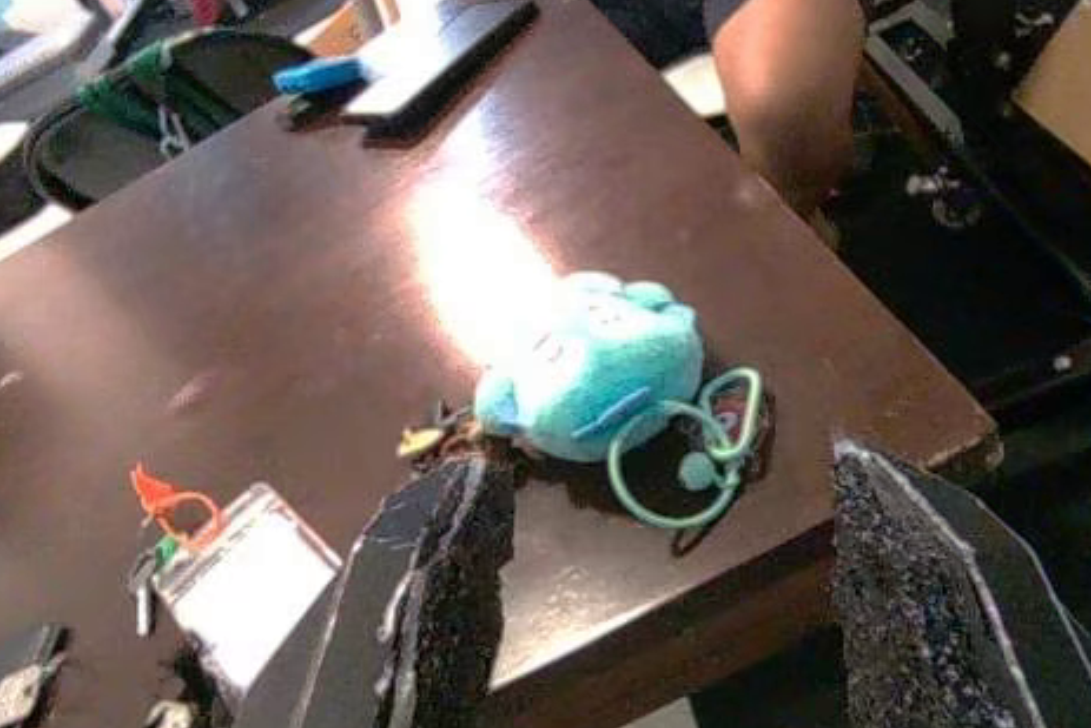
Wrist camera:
1. If I poke the right side of the silver key at (10, 705), as seen in the image, does it move closer to the teal plush charm?
A. yes B. no
B. no
2. Would a leftward swipe starting at the silver key at (10, 705), as seen by the camera, head toward the teal plush charm?
A. yes B. no
B. no
